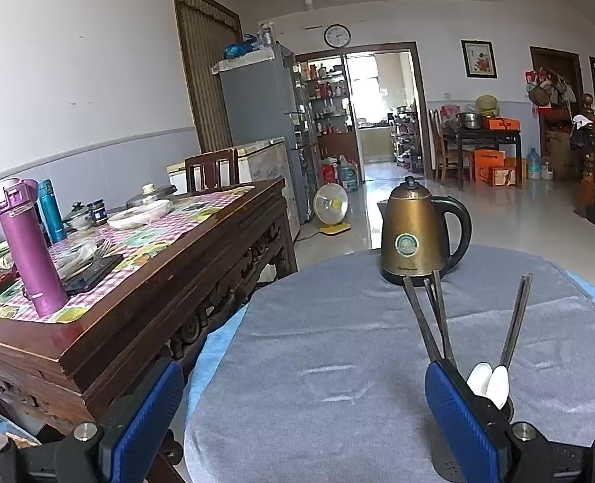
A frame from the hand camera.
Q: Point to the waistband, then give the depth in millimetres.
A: I can't see the waistband here.
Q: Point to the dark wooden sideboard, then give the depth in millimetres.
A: (x=170, y=290), 549 mm
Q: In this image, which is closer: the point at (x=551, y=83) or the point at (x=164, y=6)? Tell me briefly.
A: The closer one is the point at (x=164, y=6).
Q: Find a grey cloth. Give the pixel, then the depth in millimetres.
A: (x=330, y=388), 476 mm
